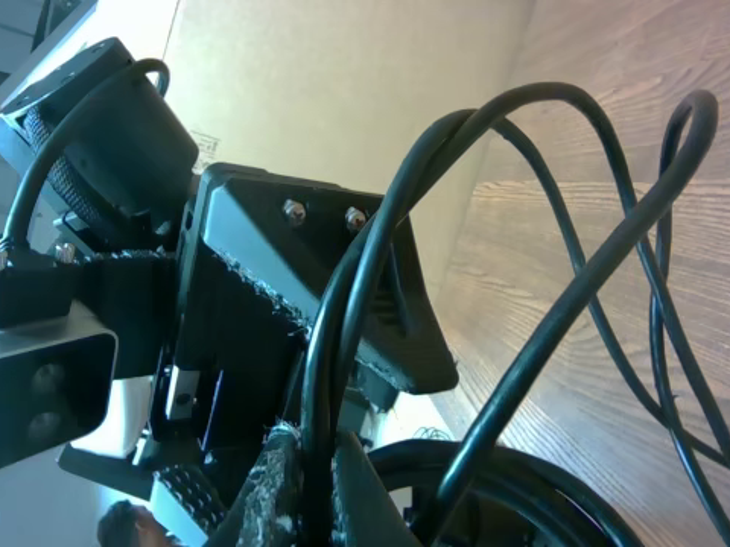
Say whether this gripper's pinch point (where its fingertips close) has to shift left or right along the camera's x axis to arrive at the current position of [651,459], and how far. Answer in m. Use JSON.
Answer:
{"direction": "right", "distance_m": 0.250}

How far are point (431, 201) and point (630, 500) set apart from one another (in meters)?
0.667

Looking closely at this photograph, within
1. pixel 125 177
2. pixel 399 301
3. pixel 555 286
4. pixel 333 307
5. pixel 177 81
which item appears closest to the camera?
pixel 333 307

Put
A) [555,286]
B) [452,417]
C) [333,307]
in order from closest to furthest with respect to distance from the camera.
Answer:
[333,307] < [555,286] < [452,417]

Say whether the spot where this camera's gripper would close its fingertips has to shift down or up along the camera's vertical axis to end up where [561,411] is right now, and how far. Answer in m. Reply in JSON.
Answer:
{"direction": "down", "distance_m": 0.119}

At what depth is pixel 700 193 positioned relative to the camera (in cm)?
46.9

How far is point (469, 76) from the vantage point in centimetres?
97.1

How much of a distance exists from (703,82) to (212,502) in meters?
0.575

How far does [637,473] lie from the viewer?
1.464ft

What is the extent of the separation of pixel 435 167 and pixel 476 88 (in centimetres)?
96.2

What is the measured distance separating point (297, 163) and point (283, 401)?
798 mm

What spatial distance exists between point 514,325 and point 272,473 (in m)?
0.678

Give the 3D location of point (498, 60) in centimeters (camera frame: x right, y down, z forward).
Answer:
(25.6, -41.5, 97.4)

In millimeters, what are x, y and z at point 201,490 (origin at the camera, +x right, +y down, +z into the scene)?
(-59, 77, 172)

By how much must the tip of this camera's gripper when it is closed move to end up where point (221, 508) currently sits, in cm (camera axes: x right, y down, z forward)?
(-4.3, 4.7, 7.4)

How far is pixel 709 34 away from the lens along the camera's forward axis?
514 mm

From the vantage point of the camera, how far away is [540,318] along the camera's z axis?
2.163 ft

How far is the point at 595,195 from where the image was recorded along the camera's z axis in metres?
0.620

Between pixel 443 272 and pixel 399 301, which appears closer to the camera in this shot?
pixel 399 301

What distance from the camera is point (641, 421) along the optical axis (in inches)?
18.10

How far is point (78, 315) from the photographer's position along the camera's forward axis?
0.473ft

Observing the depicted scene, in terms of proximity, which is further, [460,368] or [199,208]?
[460,368]

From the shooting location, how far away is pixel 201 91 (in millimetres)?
899

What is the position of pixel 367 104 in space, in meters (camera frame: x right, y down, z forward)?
(0.003, -0.325, 0.947)

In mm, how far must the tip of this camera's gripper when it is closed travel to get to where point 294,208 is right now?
66

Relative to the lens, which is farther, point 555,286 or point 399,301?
point 555,286

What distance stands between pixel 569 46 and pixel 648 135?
314 mm
